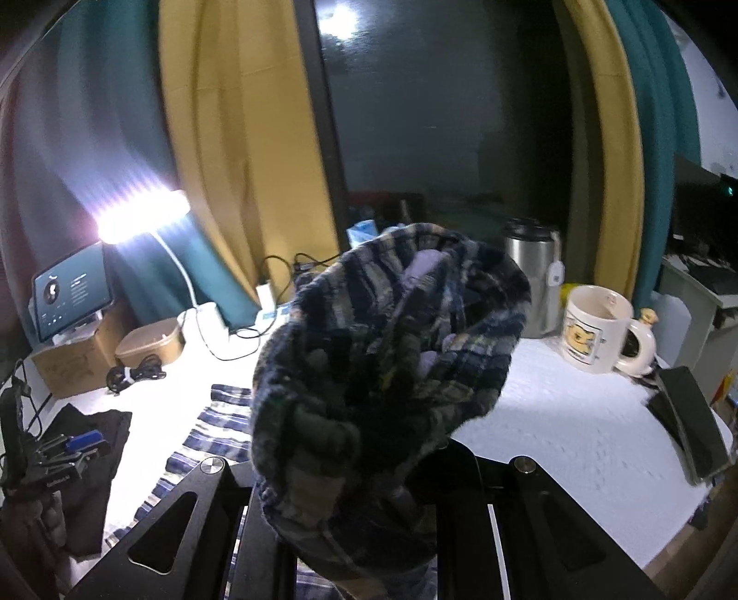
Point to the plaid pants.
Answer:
(392, 351)

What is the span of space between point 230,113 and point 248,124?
5.0 cm

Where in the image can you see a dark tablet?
[692, 429]

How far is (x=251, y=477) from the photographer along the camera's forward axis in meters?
0.068

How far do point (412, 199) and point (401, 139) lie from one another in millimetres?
129

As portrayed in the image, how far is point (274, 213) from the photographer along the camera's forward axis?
47.8cm

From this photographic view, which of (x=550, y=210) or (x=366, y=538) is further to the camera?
(x=550, y=210)

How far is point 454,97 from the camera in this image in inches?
17.38

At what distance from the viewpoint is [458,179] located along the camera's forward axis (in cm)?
52.6

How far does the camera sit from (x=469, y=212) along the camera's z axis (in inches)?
22.00

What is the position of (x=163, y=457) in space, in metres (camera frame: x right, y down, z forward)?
(-0.268, 0.185, 0.268)

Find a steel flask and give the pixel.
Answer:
(531,277)

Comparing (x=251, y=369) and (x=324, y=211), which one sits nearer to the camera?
(x=251, y=369)

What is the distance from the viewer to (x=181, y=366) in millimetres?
460

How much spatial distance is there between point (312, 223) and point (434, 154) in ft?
0.940

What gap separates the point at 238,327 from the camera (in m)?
0.556

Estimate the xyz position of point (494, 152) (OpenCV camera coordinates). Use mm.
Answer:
(277, -358, 500)

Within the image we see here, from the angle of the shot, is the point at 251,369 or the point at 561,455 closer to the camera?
the point at 561,455

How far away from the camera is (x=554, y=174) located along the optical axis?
20.08 inches

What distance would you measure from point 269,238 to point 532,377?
0.494m

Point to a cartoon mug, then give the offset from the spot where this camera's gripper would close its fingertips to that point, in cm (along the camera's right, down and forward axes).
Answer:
(595, 328), offset (26.3, -2.3, 12.1)
